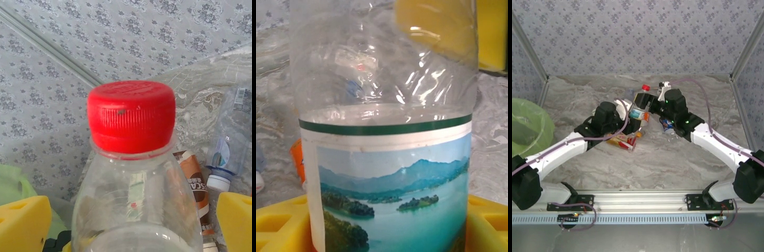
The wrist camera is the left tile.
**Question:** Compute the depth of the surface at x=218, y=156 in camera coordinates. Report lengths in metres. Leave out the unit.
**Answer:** 0.312

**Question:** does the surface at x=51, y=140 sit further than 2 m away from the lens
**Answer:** nope

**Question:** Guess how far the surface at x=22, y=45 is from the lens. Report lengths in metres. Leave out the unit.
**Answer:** 0.668

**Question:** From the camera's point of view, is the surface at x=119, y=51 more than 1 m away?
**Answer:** nope

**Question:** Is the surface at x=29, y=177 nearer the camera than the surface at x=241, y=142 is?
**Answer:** nope

